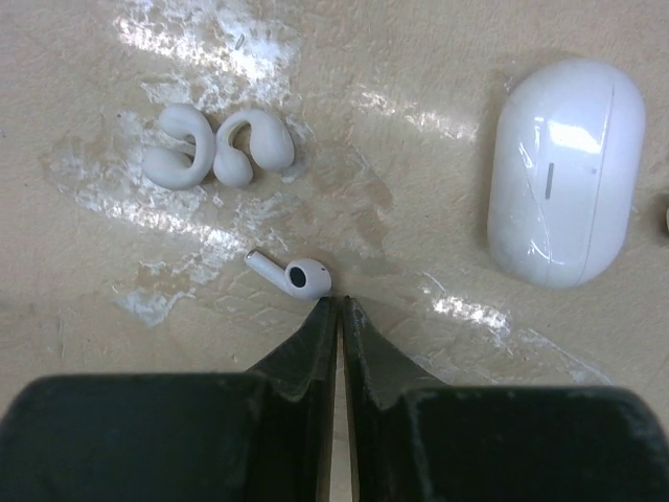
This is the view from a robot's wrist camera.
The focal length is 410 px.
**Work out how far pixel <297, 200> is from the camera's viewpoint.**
14.4 cm

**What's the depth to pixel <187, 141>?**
13.9 cm

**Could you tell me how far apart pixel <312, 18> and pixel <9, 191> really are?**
12.6 cm

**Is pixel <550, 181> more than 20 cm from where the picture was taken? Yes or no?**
no

